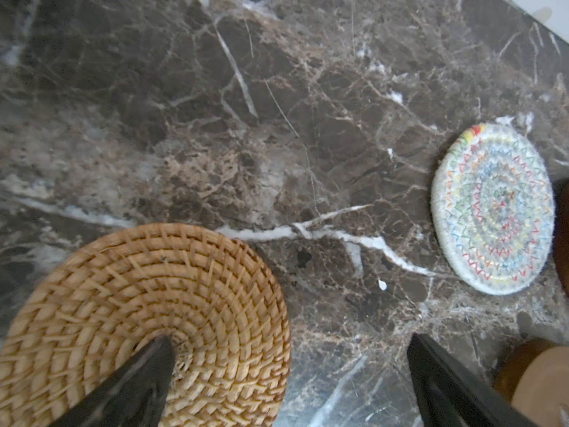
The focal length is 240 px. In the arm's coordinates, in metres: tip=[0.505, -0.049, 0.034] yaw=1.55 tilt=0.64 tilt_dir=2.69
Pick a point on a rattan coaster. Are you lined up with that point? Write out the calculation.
Rattan coaster: pixel (492, 190)
Where the gripper would land if it went straight down: (277, 336)
Gap right in the image ≈ 0.147 m
Gap up in the image ≈ 0.071 m
Image right, in the arm's axes = (cos(yaw), sin(yaw)) = (cos(1.55), sin(1.55)) = (0.021, 1.000)
Image up, in the arm's axes = (-sin(yaw), cos(yaw)) = (-1.000, 0.021)
Move = gap right × image right + gap up × image up = 0.147 × (0.021, 1.000) + 0.071 × (-1.000, 0.021) = (-0.068, 0.148) m
Goal = tip + move = (0.505, -0.049) + (-0.068, 0.148) = (0.437, 0.099) m
Distance to move = √((-0.068)² + 0.148²) = 0.163 m
Lined up (within 0.02 m)? 0.163 ≥ 0.02, so no
